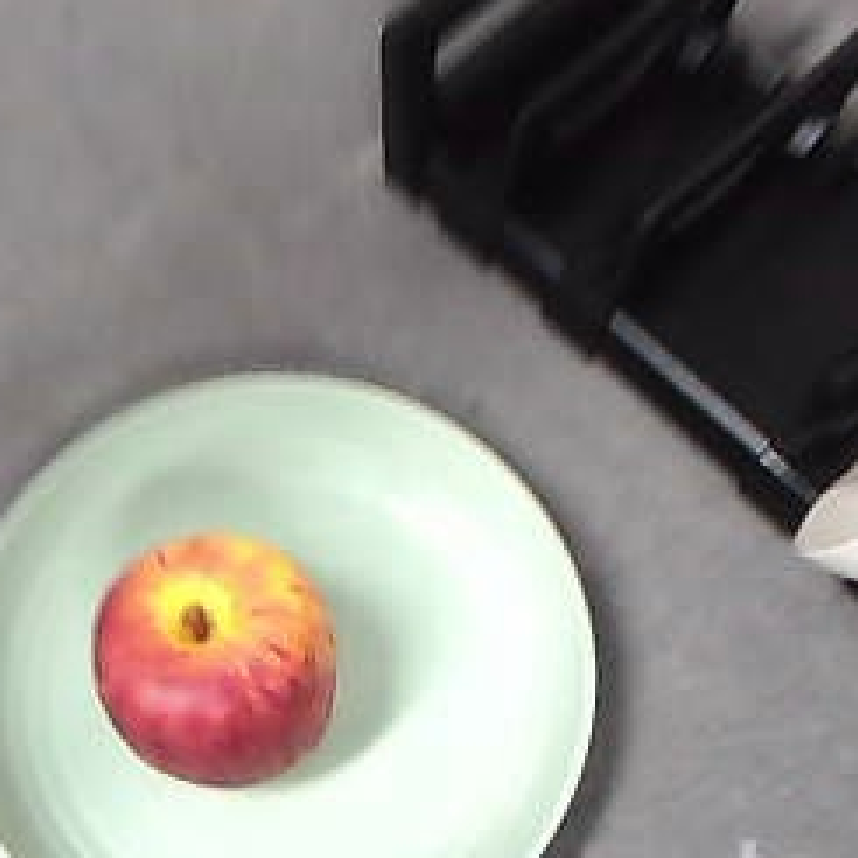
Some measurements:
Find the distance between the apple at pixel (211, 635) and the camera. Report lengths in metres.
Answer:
0.444
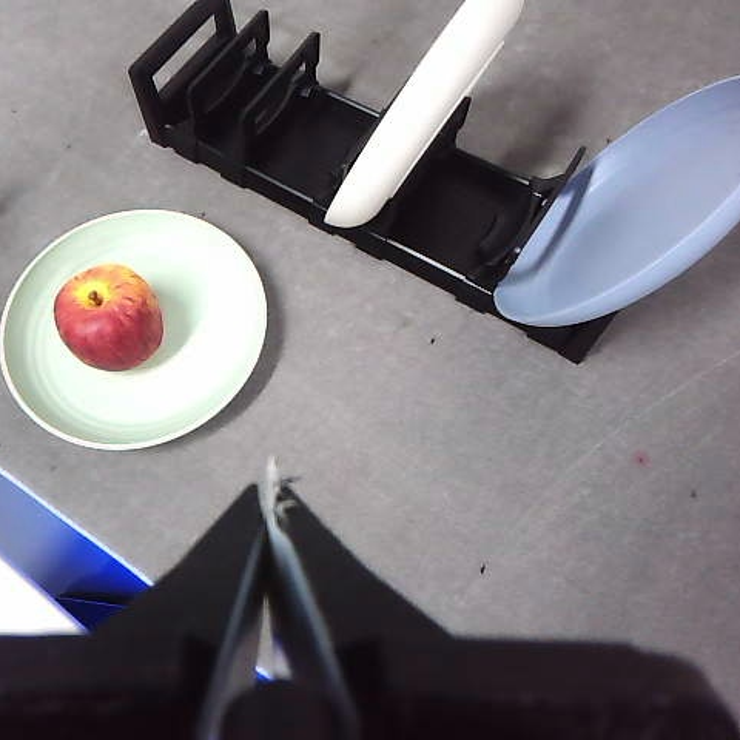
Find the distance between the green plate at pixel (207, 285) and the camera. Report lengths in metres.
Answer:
0.543
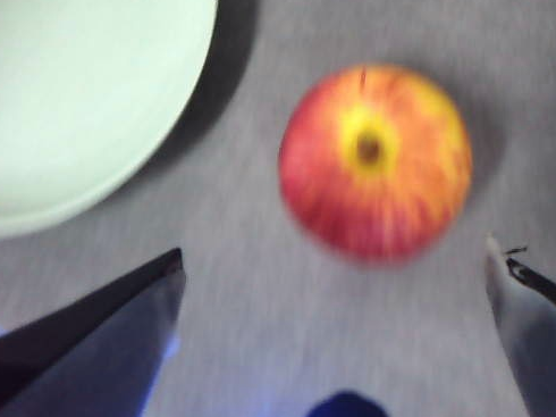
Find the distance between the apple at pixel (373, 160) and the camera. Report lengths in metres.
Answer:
0.184
